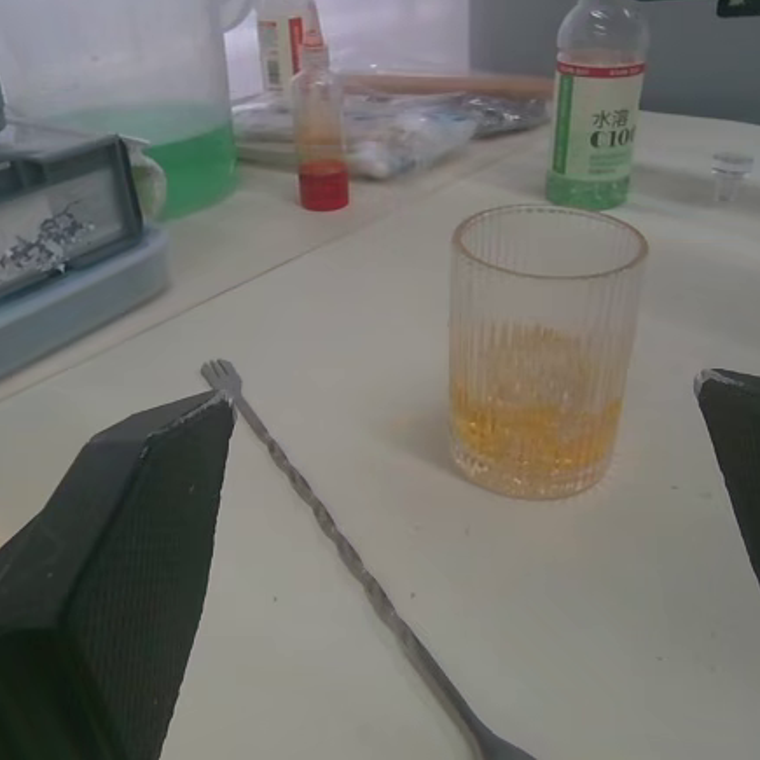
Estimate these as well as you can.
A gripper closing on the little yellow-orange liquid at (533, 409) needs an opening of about 63 mm.
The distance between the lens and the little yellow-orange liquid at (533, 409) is 247 mm.
